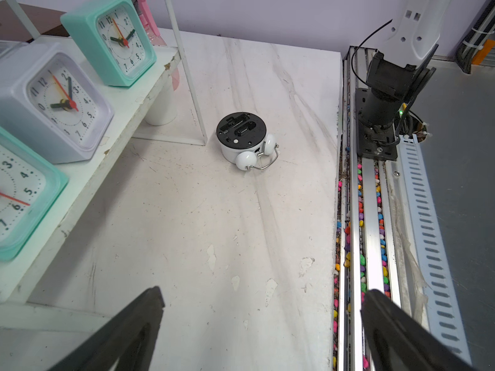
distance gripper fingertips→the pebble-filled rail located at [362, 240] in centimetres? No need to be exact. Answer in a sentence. From the fingertips, the distance to the pebble-filled rail located at [362, 240] comes to 27 centimeters.
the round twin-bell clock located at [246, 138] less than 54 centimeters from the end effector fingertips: Yes.
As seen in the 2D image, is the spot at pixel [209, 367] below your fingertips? Yes.
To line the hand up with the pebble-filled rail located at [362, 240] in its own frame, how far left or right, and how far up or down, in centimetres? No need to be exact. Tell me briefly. Shift 15 centimeters right and 13 centimeters down.
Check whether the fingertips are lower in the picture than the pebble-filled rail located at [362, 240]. Yes.
